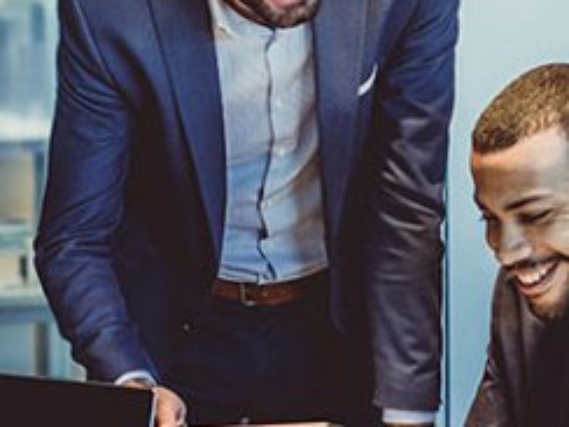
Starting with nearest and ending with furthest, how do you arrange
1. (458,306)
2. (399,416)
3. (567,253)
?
(567,253) < (399,416) < (458,306)

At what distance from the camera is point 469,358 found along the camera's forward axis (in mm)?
4537

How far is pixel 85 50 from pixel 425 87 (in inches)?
20.7

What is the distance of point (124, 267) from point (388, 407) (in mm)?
466

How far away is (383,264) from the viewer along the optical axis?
3540 mm

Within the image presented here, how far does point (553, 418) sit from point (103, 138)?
87 cm

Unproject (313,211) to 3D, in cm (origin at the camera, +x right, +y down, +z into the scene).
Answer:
(4, 0, 358)

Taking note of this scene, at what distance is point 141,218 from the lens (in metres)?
3.63

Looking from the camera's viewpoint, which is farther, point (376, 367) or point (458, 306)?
point (458, 306)

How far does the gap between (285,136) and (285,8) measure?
9.3 inches

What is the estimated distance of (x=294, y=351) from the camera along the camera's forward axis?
357 cm

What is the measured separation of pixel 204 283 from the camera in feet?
11.6

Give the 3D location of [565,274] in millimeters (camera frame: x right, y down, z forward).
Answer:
(358, 77, 2942)

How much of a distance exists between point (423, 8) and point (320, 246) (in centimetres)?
40

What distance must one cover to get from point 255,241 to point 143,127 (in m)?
0.25

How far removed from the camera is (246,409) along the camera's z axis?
3553 millimetres

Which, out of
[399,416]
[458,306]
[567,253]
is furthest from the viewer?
[458,306]

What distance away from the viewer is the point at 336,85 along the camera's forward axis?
3.51 m

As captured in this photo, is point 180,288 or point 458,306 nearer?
point 180,288

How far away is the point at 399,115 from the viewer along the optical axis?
11.8ft

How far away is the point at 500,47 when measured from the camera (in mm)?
4537

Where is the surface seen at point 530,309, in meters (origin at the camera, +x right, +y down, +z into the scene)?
(0.33, 0.13, 3.10)

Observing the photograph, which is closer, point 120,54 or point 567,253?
point 567,253
